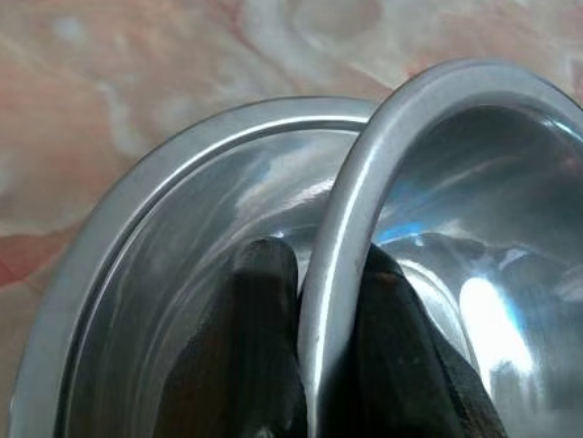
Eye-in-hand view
What distance is pixel x=24, y=11 from the camera at? Roughly is fine. Say it as you would aloud.
Answer: seventeen centimetres
Pixel x=202, y=32 is how far from the camera? Roughly is fine. Say it as you would aloud.
Answer: twenty centimetres
Along the viewing direction, how far away is pixel x=407, y=136? Roughly is fine. Say it as you would aloud.
Answer: eight centimetres
